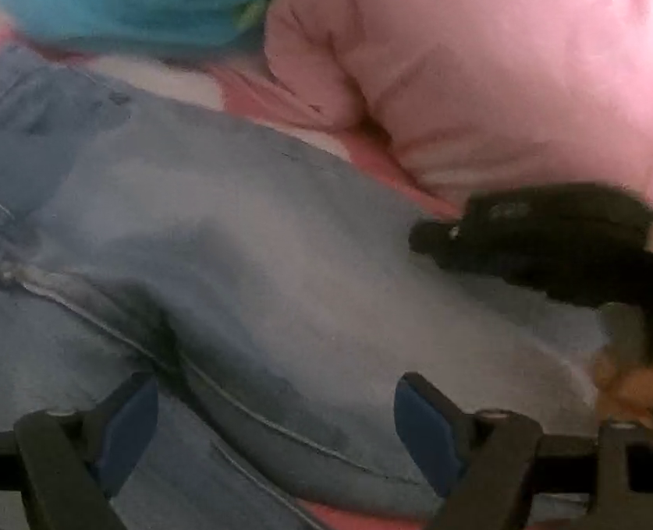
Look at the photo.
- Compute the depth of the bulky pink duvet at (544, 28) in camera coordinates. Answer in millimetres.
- approx. 291 millimetres
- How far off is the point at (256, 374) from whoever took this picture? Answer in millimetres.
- approx. 195 millimetres
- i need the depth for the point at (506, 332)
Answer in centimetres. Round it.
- approx. 29 centimetres
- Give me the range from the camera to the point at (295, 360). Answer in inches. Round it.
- approx. 8 inches
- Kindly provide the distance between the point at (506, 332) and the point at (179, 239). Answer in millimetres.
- approx. 167 millimetres
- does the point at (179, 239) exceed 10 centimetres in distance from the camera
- yes
